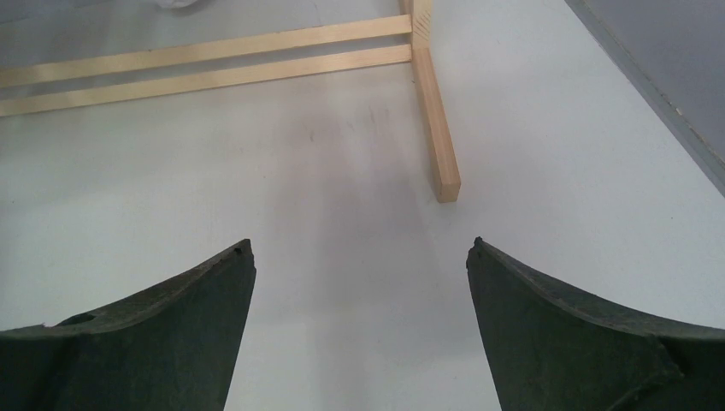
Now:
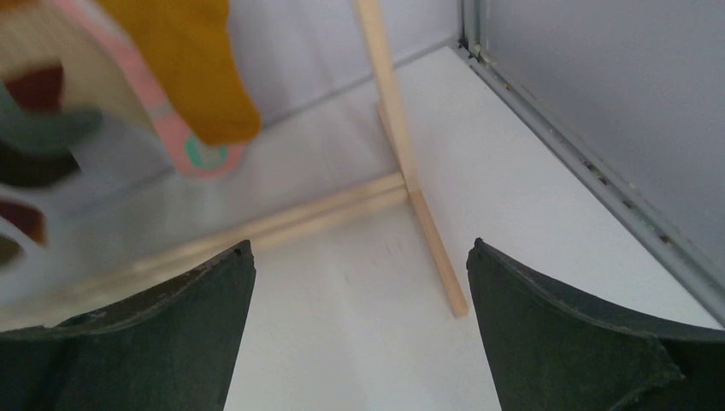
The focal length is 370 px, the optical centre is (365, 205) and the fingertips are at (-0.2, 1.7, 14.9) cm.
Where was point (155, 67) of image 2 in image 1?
out of view
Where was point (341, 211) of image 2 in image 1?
[324, 54]
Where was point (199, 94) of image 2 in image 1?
out of view
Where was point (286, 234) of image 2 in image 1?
[249, 72]
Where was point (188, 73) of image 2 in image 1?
out of view
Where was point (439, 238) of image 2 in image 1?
[442, 112]
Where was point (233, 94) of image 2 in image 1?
out of view
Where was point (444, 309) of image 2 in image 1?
[426, 188]
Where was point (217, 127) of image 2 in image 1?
out of view
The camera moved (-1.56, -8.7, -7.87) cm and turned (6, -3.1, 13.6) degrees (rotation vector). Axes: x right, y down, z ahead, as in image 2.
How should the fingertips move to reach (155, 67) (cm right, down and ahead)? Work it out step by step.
In image 1: out of view, so can't triangulate
Estimated depth ≈ 30.1 cm
Right of the camera ≈ -17.3 cm
Down from the camera ≈ -11.4 cm
From the fingertips = (right, down, depth) - fingertips = (-17.3, -11.4, 30.1) - (-0.2, 1.7, 14.9) = (-17.1, -13.1, 15.2) cm
Is that point where the fingertips would close? no
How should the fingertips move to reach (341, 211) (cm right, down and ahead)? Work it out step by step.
In image 1: (324, 54)
Lens distortion: small
Corrected for the turn = (324, 54) rotated by (-6, 3.1, -13.6) degrees = (317, 109)
Shift in y = 109 - 211 = -102 px
Pixels from centre = 109 - 205 = -96 px
Depth = (focal length × move down - pixels from centre × move ahead) / shift = (370 × (-8.7) - (-96) × (-7.87)) / (-102) = (-3219 - 755.52) / (-102) = -3974.52 / (-102) = 39.0 cm
Right of the camera = (x - centre x) × depth / focal length = (341 - 365) × 39.0 / 370 = -2.5 cm
Down from the camera = (y - centre y) × depth / focal length = (211 - 205) × 39.0 / 370 = 0.6 cm
From the fingertips = (right, down, depth) - fingertips = (-2.5, 0.6, 39.0) - (-0.2, 1.7, 14.9) = (-2.3, -1.1, 24.1) cm
Is that point where the fingertips would close? no
